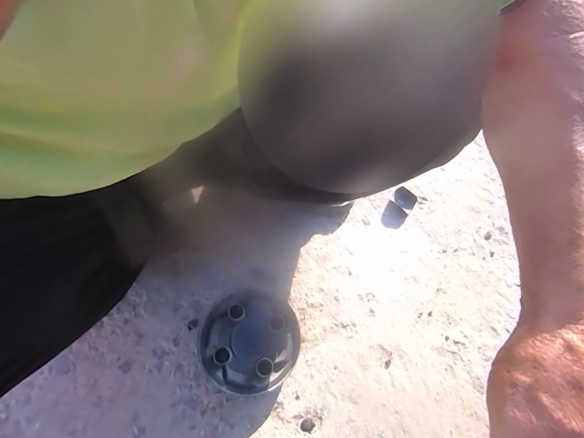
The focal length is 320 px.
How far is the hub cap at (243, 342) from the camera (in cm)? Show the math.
Edge pixels: (249, 289), (249, 395)
Actual size: about 17.8 cm
Apparent size = 395 - 289 = 106 px
Depth = focal length * actual size / apparent size = 320 * 17.8 / 106 = 53.7 cm
